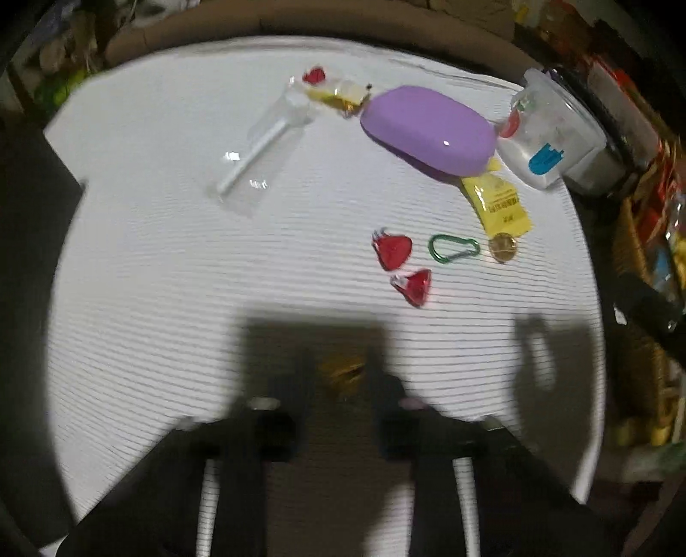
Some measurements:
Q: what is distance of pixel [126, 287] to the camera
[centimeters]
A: 13.7 centimetres.
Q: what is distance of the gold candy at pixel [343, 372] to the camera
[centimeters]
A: 13.3 centimetres.
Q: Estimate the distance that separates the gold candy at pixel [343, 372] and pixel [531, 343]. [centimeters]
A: 14.9 centimetres.
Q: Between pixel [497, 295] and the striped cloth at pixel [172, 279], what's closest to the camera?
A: The striped cloth at pixel [172, 279].
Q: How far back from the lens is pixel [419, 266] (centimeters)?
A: 16.8 centimetres.
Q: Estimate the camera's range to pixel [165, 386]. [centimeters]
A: 12.3 centimetres.
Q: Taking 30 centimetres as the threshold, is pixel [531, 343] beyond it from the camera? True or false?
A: False.
